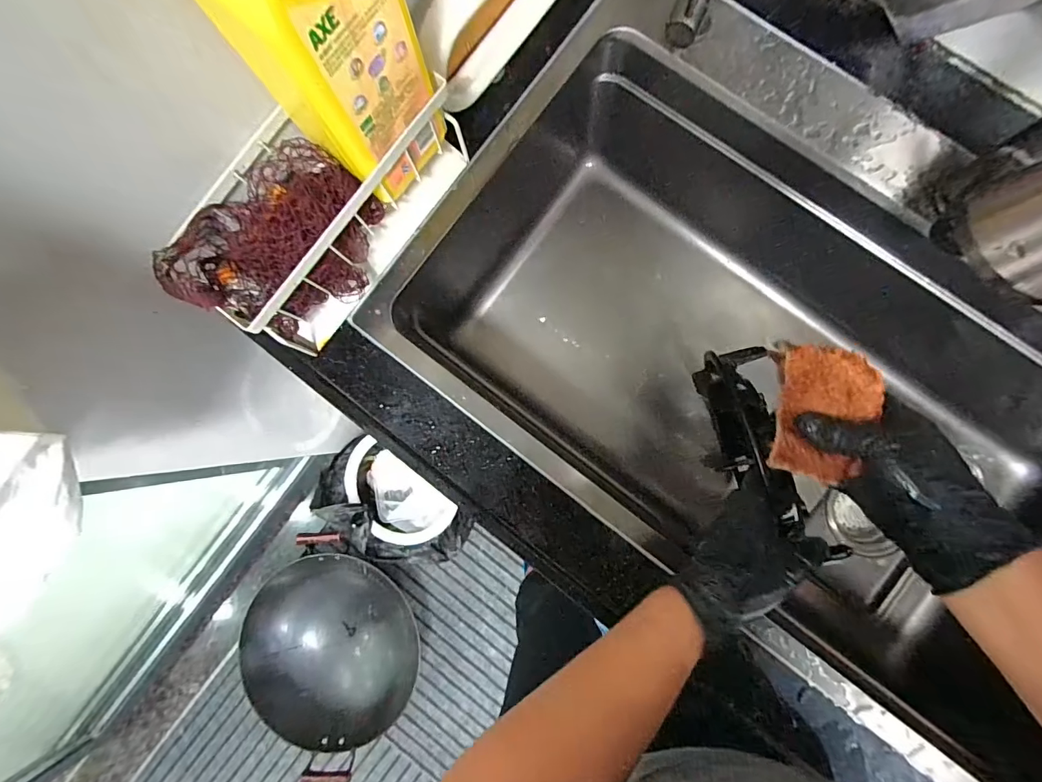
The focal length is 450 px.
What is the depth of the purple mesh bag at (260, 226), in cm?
37.4
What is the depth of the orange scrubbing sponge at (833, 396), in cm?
34.7
